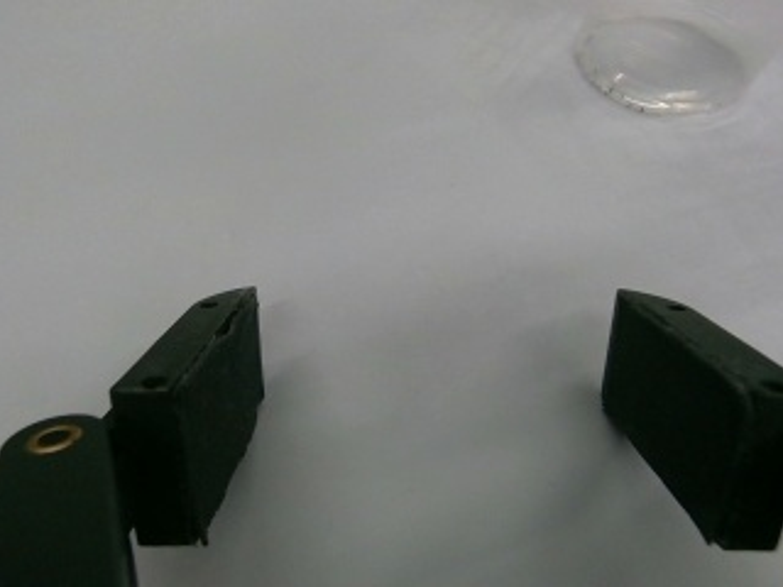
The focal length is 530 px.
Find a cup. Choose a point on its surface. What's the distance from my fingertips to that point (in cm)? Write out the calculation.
Where the fingertips would meet: pixel (427, 329), depth ≈ 11.4 cm
Cup: pixel (671, 55), depth ≈ 16.0 cm
Ahead = object depth − fingertip depth = 16.0 − 11.4 = 4.6 cm
Right of the fingertips ≈ 7.8 cm
Down from the fingertips ≈ -8.0 cm
Distance = √(ahead² + right² + down²) = √(4.6² + 7.8² + (-8.0)²) = 12.1 cm
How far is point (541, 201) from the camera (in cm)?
13.3
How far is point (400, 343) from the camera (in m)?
0.115
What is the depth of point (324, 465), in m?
0.102
